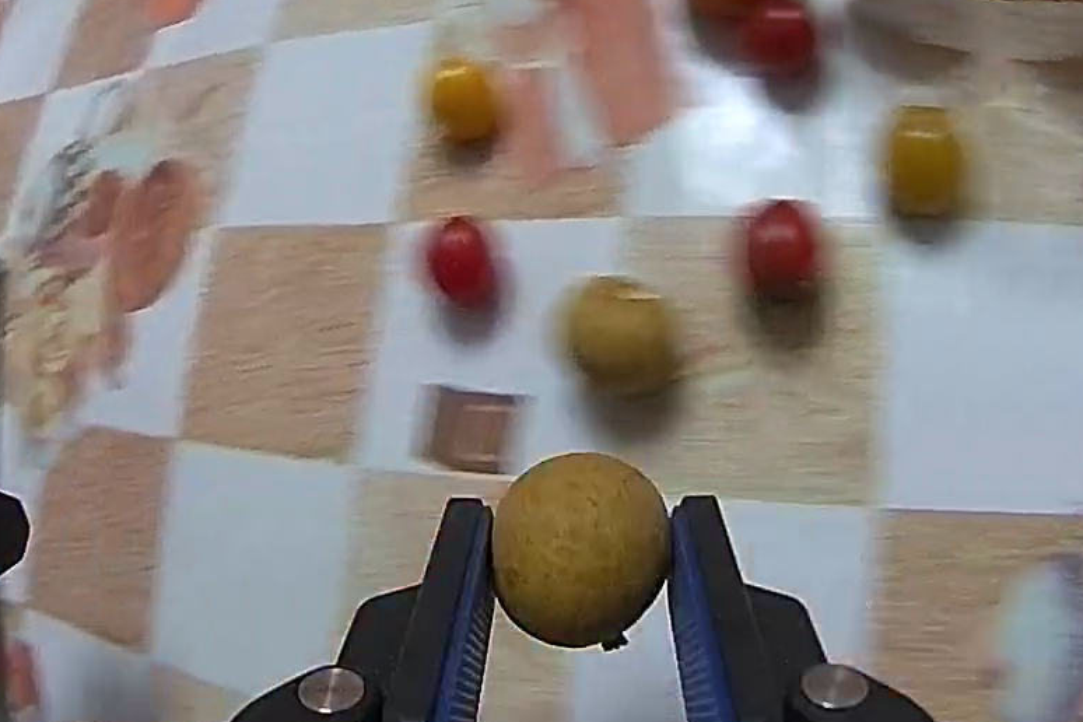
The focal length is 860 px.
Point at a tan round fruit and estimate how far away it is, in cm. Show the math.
Pixel: (578, 544)
Endpoints: (581, 454), (581, 647)
Span in pixels = 647 - 454 = 193 px
Real span ≈ 2.7 cm
Depth = focal length · real span / span in pixels = 860 · 2.7 / 193 = 12.0 cm
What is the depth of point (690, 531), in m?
0.108
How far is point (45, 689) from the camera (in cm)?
22.4
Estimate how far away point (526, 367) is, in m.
0.206
